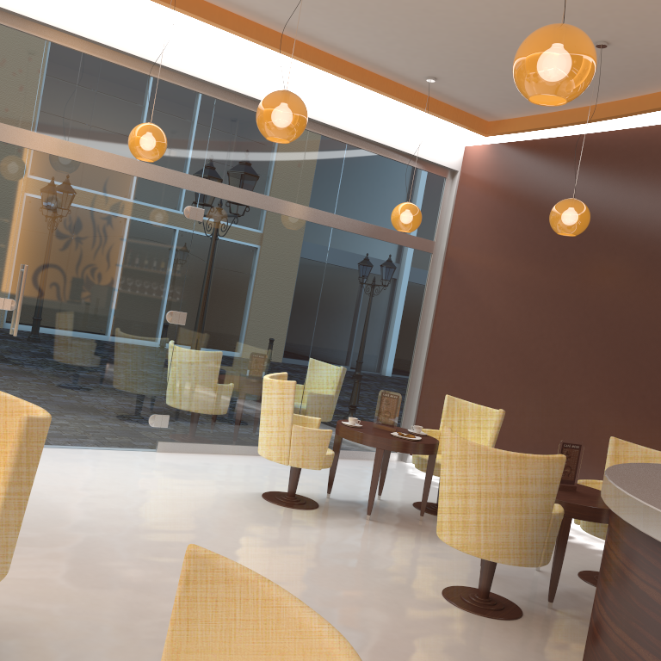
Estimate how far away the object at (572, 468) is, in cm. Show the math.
Edges: (570, 442), (562, 487)
Actual size: about 30.5 cm
Apparent size = sqrt((570 - 562)^2 + (487 - 442)^2) = 46 px
Focal length: about 760 px
Depth = focal length * actual size / apparent size = 760 * 30.5 / 46 = 503.9 cm
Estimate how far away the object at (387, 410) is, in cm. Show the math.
Edges: (391, 391), (384, 424)
Actual size: about 29.0 cm
Apparent size = sqrt((391 - 384)^2 + (424 - 391)^2) = 34 px
Depth = focal length * actual size / apparent size = 760 * 29.0 / 34 = 648.2 cm
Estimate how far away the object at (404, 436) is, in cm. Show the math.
Edges: (390, 433), (421, 439)
Actual size: about 26.0 cm
Apparent size = sqrt((421 - 390)^2 + (439 - 433)^2) = 32 px
Depth = focal length * actual size / apparent size = 760 * 26.0 / 32 = 617.5 cm
